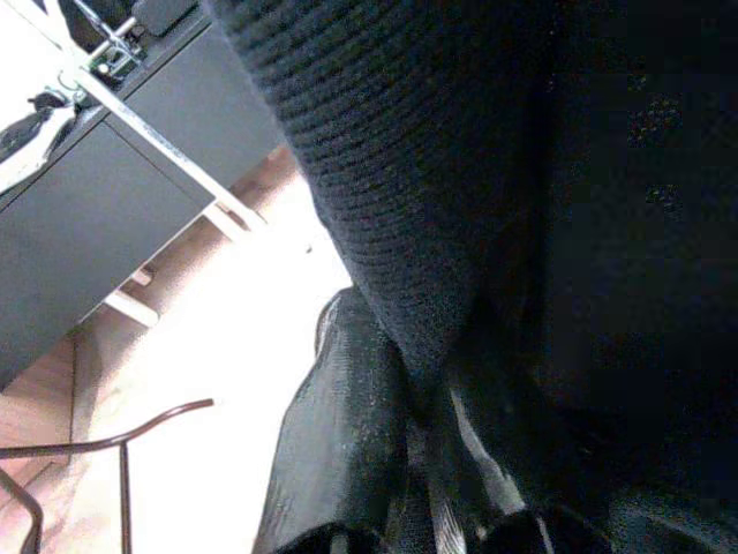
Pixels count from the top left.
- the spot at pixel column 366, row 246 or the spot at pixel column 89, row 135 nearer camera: The spot at pixel column 366, row 246
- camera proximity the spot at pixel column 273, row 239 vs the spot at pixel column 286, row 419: The spot at pixel column 286, row 419
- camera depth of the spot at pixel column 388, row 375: 6cm
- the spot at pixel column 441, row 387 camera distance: 6cm
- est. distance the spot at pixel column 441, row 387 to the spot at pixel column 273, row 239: 76cm
